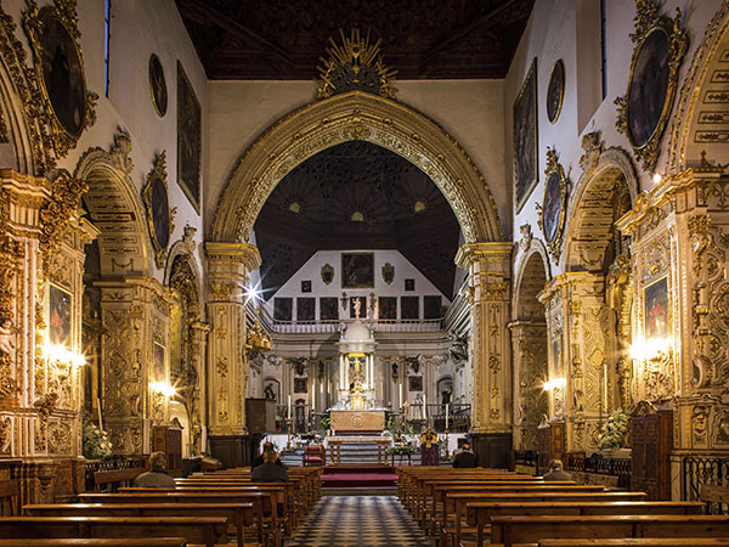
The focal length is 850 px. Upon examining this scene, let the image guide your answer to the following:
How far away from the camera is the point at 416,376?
4097 centimetres

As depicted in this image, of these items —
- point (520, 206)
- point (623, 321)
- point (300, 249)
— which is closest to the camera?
point (623, 321)

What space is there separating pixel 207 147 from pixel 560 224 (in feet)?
36.0

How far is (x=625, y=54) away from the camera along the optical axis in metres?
13.6

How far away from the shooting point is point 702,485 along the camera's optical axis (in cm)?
947

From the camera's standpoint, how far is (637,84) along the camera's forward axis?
12.7 metres

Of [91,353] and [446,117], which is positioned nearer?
[91,353]

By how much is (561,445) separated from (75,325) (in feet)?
30.4

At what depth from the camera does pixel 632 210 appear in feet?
40.7

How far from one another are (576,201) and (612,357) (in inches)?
122

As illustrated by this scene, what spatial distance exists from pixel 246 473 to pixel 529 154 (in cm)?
1054

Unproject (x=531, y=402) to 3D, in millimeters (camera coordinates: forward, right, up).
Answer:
(21891, 4302, -3332)

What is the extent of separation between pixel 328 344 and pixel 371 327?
2.39 meters

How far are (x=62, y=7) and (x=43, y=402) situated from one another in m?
5.68

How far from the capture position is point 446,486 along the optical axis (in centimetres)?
1048

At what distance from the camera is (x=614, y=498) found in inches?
340

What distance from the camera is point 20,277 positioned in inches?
418

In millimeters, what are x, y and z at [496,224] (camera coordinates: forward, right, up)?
(23469, 3639, 1358)

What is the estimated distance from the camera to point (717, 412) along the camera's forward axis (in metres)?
10.5

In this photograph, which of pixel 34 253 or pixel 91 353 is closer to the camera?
pixel 34 253

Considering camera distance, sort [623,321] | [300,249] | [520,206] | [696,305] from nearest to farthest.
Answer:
[696,305] < [623,321] < [520,206] < [300,249]

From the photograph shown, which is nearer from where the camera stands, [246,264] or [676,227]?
[676,227]

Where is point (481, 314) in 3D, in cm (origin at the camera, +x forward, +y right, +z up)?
(2320, 320, -111)
